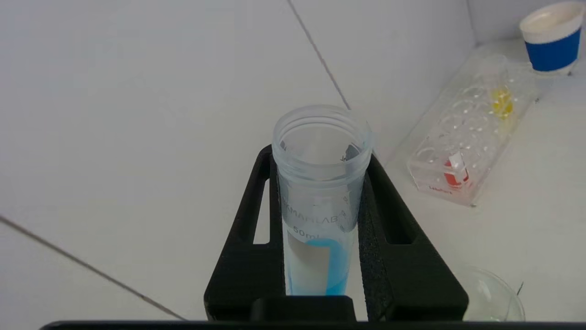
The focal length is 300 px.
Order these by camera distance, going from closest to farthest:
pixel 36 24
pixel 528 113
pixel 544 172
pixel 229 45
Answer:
pixel 36 24
pixel 229 45
pixel 544 172
pixel 528 113

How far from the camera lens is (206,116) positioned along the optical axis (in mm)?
357

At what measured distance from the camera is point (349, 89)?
470mm

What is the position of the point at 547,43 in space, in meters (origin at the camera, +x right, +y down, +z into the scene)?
(0.397, -0.184, 0.452)

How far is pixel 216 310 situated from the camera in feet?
0.211

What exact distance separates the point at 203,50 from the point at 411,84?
402 mm

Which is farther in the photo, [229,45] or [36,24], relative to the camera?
[229,45]

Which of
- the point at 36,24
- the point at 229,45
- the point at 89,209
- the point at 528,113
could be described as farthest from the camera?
the point at 528,113

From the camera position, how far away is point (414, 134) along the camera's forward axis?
1.899ft

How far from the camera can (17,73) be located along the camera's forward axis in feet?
0.835

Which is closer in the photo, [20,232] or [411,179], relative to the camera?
[20,232]

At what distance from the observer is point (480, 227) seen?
0.402 metres

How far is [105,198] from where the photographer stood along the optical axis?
0.313 metres

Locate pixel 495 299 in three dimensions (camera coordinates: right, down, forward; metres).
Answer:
(0.238, 0.158, 0.339)

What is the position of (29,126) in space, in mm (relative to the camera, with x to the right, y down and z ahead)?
(-237, -33, 266)

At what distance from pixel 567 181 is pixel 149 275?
548mm

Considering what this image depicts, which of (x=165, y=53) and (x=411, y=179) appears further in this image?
(x=411, y=179)

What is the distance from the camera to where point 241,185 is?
1.318 ft

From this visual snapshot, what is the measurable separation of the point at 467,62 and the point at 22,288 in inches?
32.62

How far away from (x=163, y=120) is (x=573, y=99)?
603 mm

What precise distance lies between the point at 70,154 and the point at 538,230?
538 millimetres

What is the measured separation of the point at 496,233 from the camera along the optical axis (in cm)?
38.6

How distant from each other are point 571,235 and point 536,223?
34 mm
